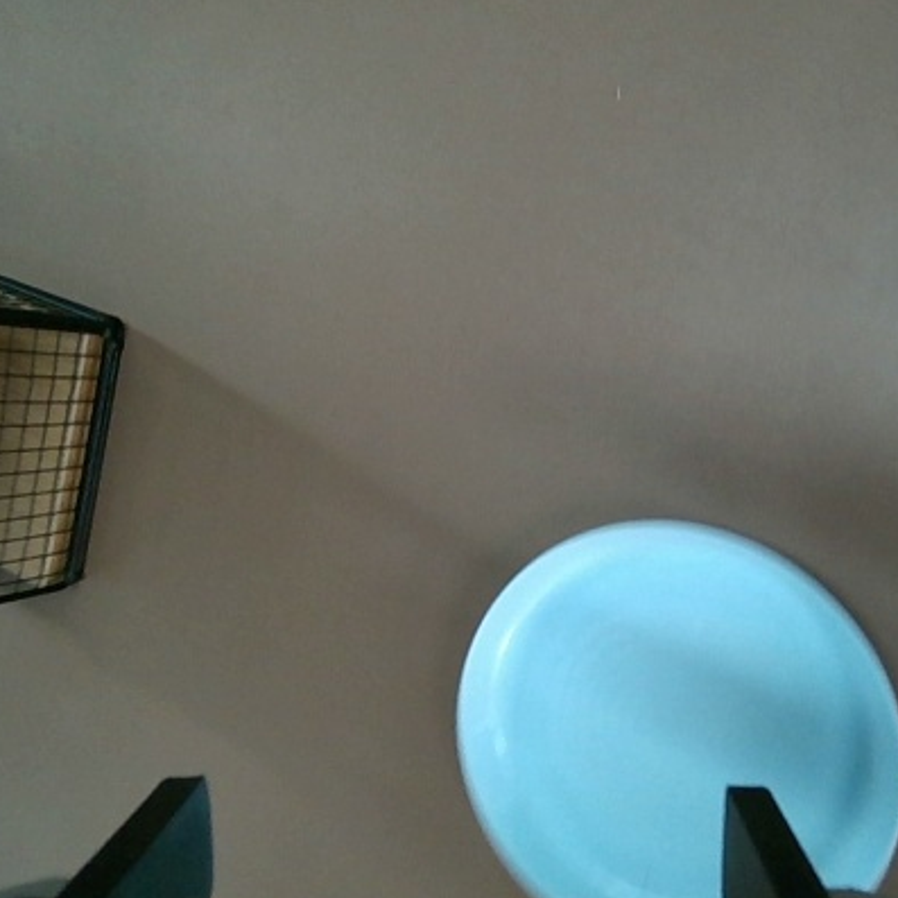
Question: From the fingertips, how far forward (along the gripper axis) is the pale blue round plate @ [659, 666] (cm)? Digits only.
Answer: 20.0

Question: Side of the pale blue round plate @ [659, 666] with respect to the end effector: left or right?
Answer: right

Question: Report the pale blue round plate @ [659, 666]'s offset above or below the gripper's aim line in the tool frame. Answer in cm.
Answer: 3.9 down

